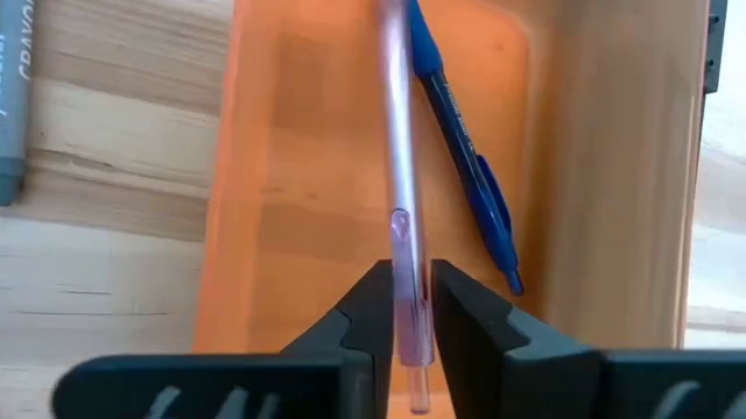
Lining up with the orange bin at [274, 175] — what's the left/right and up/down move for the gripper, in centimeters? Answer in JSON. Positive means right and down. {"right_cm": -4.8, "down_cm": -2.0}
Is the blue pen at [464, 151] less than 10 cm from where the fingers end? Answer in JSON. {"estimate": true}
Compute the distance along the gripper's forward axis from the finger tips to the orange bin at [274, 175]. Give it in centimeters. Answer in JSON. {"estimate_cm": 3.5}
